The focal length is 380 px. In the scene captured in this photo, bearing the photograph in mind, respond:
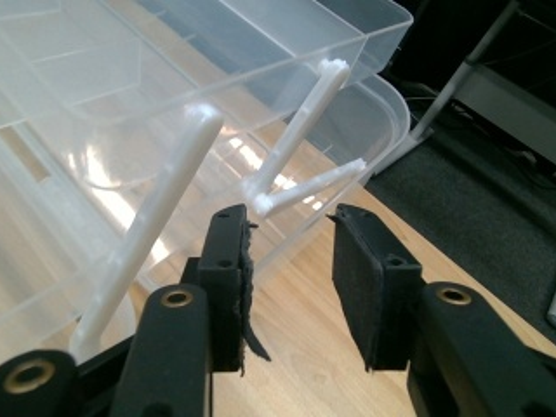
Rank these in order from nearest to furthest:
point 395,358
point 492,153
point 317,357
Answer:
point 395,358 < point 317,357 < point 492,153

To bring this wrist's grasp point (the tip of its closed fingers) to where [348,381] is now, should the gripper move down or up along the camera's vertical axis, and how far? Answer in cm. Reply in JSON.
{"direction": "down", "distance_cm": 11.4}

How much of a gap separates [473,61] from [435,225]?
0.582 meters

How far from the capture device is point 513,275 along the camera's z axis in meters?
1.330

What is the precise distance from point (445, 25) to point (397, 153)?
0.625 meters

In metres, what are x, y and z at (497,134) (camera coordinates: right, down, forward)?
(0.990, -0.334, 1.745)

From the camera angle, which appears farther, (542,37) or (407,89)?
(407,89)

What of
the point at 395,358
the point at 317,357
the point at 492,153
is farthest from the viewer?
the point at 492,153

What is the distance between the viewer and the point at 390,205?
1.370 meters

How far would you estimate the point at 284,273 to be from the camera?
11.91 inches

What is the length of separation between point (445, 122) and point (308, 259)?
1736 mm

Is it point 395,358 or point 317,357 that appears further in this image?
point 317,357

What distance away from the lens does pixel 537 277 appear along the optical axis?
1.357 metres

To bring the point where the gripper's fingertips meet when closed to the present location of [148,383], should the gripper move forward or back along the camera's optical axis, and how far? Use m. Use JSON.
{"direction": "back", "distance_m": 0.062}

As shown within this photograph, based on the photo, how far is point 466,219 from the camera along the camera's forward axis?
1.436m

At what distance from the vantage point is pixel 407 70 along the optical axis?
1854 millimetres

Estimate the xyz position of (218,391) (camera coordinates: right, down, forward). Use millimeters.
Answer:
(-38, 116, 236)

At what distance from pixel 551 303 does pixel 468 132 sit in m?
0.850

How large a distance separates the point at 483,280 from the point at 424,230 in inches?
9.58

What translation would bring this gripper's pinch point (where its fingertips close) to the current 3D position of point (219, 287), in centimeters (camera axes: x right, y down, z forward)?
(-1.5, 0.9, -3.9)

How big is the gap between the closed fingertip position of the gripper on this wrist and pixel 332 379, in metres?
0.190

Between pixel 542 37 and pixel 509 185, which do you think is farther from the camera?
pixel 509 185

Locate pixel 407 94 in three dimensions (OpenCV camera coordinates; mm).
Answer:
(611, -539, 1816)

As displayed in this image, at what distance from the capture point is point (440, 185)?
59.67 inches

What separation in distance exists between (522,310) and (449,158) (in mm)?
668

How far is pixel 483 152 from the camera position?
1.742m

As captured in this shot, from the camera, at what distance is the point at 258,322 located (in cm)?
27.2
